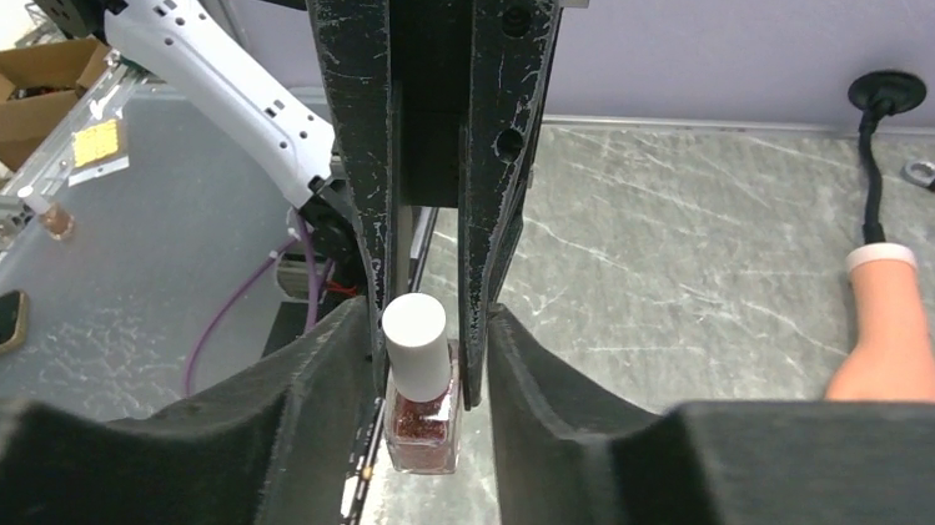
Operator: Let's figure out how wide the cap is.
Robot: 1.5 cm
